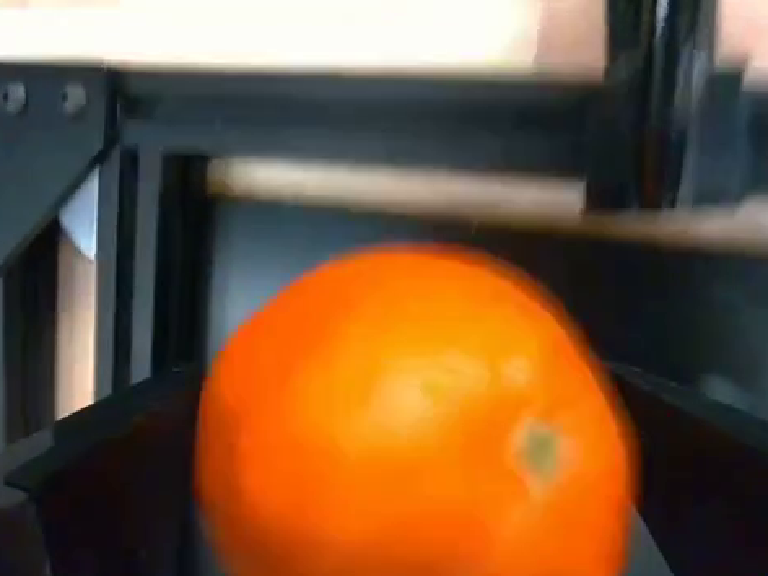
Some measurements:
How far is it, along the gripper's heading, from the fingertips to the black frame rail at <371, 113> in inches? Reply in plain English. Approximately 0.9 inches.
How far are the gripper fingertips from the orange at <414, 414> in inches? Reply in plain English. The fingertips are 1.3 inches from the orange at <414, 414>.
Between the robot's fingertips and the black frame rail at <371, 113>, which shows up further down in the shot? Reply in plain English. The robot's fingertips are further down in the shot.
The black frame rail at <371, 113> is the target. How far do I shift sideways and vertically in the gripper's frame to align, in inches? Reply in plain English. The alignment correction needed for the black frame rail at <371, 113> in the end effector's frame is 0.3 inches to the left and 2.1 inches up.
